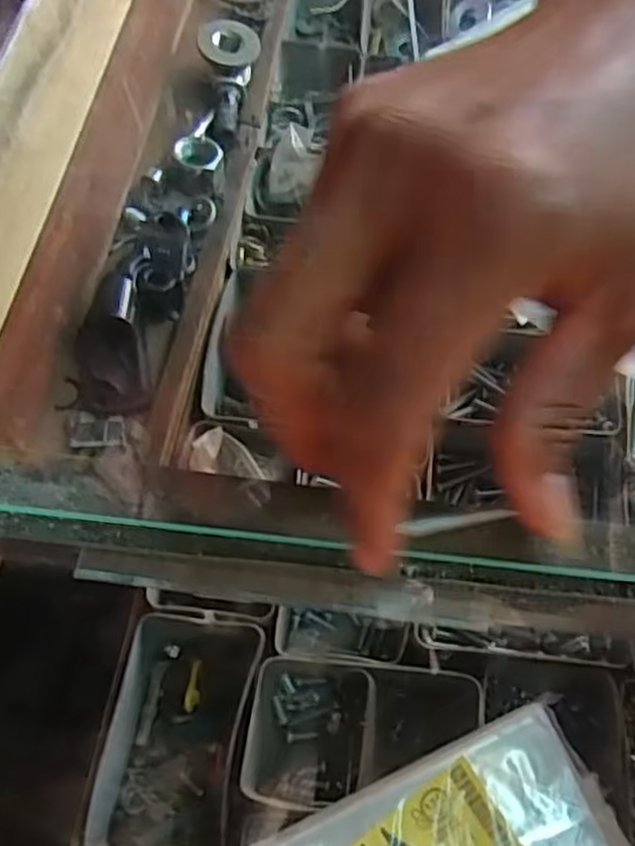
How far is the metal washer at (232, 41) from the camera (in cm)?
32.9
